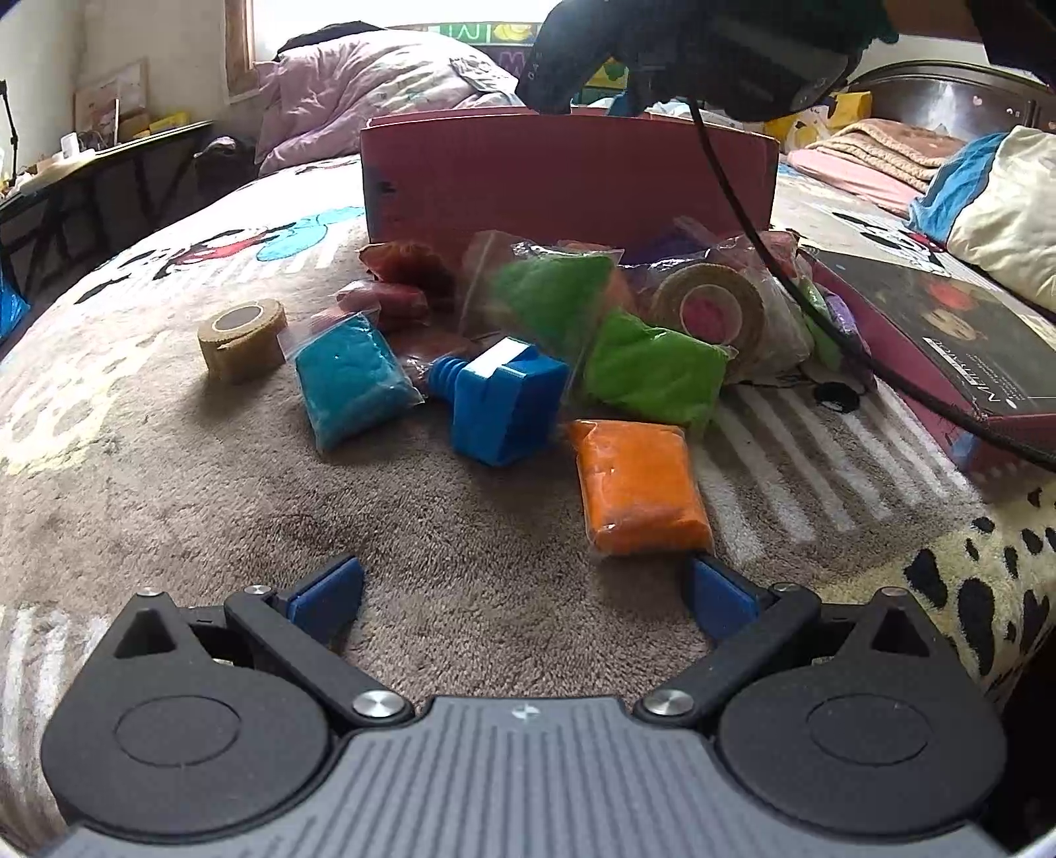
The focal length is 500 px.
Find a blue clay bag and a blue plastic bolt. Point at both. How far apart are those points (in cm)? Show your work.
Blue clay bag: at (349, 379), depth ~ 17.8 cm
Blue plastic bolt: at (501, 399), depth ~ 15.9 cm
Gap across the image ~ 5.9 cm
Depth gap = 17.8 - 15.9 = 1.9 cm
Straight-line distance = sqrt(gap across the image**2 + depth gap**2) = sqrt(5.9**2 + 1.9**2) = 6.2 cm
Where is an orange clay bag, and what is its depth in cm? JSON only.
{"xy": [637, 488], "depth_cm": 14.4}
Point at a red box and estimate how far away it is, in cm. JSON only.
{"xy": [567, 175], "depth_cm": 24.7}
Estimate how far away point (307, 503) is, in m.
0.155
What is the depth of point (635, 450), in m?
0.155
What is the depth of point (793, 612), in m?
0.082
